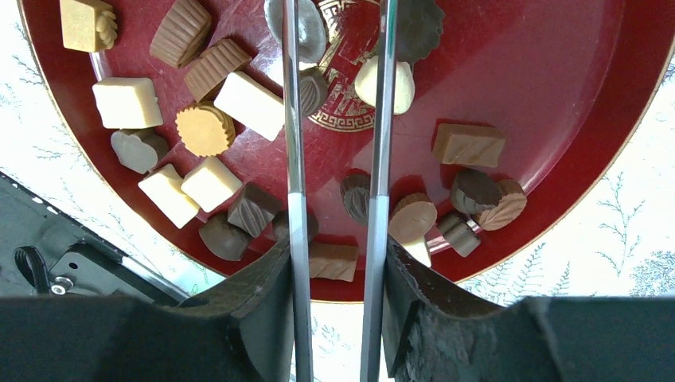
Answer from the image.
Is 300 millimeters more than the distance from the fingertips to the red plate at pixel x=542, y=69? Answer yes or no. yes
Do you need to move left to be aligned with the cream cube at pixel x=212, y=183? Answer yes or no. yes
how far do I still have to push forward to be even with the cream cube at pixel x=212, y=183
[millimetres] 54 millimeters
